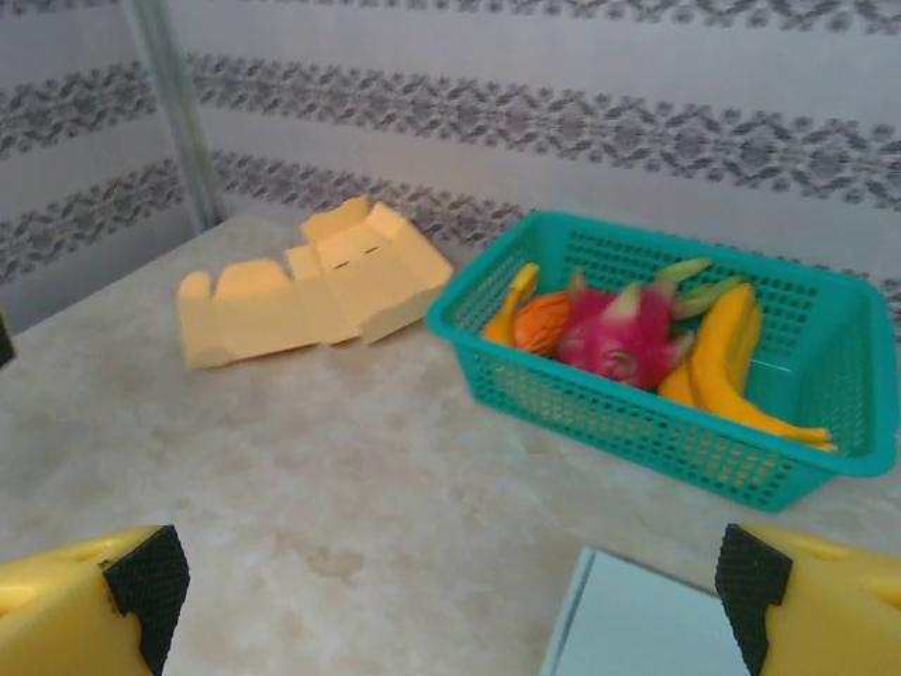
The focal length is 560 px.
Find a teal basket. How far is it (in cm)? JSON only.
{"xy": [824, 372], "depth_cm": 49.6}
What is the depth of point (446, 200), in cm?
69.6
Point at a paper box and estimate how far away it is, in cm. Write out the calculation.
Location: (368, 278)
Edges: (184, 354), (427, 239)
Apparent size = sqrt((427 - 184)^2 + (354 - 239)^2) = 269 px
Physical size: about 31.0 cm
Distance = focal length * physical size / apparent size = 560 * 31.0 / 269 = 64.5 cm
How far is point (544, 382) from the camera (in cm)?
45.1
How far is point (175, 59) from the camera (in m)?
0.762
